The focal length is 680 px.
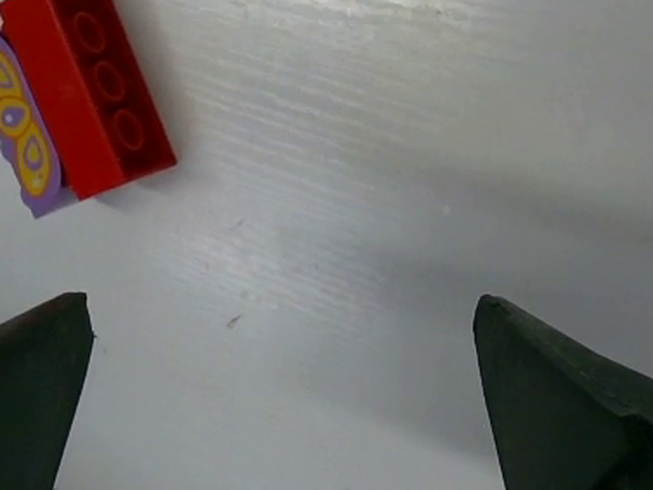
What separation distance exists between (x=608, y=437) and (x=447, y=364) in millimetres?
135

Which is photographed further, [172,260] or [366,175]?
[172,260]

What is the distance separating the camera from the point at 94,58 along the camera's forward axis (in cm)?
20.1

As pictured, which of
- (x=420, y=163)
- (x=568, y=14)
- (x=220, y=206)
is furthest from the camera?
(x=220, y=206)

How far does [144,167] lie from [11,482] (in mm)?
118

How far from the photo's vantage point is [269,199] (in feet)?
0.73

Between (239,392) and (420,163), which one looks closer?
(420,163)

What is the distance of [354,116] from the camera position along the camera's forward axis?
0.21 m

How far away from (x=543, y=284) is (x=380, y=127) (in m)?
0.07

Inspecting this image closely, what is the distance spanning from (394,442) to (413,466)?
1.1 cm

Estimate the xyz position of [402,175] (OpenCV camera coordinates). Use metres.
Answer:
(0.023, -0.021, 0.207)

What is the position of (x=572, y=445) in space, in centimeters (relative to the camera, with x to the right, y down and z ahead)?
(3.4, 2.8, 9.7)

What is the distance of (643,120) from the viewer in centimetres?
18.3

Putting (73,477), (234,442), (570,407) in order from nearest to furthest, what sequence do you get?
(570,407)
(234,442)
(73,477)

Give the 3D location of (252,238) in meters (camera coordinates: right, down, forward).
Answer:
(-0.025, -0.002, 0.227)

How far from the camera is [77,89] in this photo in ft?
0.64

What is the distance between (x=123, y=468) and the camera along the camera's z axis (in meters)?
0.27

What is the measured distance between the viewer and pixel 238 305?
236mm

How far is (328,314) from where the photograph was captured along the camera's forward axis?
0.23 metres

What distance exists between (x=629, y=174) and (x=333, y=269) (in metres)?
0.09

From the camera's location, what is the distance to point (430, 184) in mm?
205

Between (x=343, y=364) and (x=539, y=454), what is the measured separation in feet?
0.41
